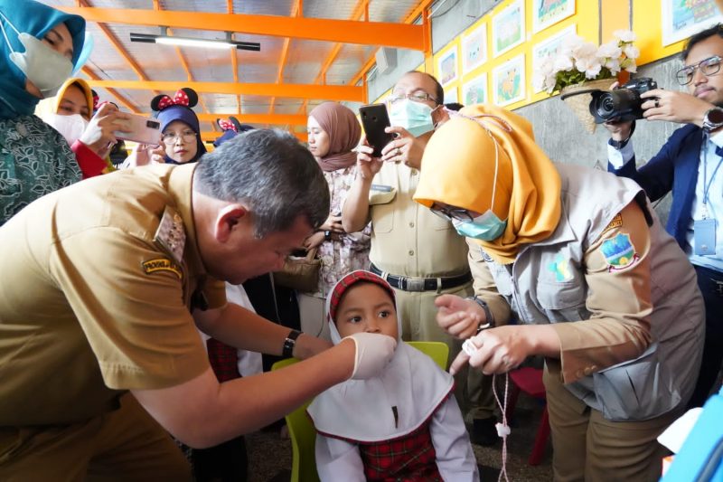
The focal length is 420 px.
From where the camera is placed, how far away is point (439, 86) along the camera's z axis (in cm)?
228

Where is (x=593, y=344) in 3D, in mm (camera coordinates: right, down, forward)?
(594, 266, 1081)

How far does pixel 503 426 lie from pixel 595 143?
7.66ft

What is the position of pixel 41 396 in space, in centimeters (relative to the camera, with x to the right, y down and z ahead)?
(-81, 39, 107)

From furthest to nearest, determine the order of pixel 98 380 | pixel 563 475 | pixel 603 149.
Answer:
pixel 603 149, pixel 563 475, pixel 98 380

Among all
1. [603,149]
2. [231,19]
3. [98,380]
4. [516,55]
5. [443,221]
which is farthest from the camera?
[231,19]

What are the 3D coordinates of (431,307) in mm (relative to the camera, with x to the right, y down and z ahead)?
(342, 326, 2059)

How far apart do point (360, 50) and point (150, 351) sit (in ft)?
27.8

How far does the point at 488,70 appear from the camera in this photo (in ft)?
13.3

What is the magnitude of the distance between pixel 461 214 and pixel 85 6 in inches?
278

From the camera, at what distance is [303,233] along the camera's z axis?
3.33ft

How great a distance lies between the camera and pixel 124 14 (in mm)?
5789

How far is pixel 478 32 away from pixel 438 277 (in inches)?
128

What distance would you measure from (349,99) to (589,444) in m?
8.55

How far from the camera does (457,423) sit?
149cm

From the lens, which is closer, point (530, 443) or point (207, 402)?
point (207, 402)

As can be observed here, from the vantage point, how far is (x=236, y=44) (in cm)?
710

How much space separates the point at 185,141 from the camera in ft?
9.09

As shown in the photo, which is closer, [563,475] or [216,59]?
[563,475]

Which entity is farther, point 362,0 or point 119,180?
point 362,0

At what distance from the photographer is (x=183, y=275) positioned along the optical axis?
39.7 inches

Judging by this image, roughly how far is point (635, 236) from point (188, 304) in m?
1.20

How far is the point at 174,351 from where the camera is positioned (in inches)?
33.3
